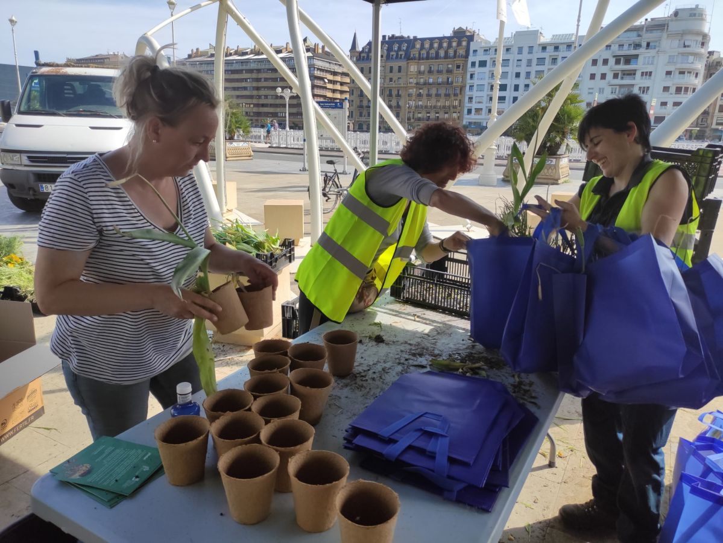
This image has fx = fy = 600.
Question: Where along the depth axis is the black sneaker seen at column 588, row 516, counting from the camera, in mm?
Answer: 2163 millimetres

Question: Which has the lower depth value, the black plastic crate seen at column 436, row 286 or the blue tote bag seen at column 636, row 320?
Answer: the blue tote bag

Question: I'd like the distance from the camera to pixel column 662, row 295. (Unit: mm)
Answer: 1376 millimetres

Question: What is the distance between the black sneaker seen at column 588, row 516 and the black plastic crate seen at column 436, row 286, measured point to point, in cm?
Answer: 98.6 centimetres

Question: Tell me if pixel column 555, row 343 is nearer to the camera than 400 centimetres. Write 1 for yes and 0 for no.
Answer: 1

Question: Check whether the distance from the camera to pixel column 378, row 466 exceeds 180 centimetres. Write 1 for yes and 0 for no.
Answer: 0

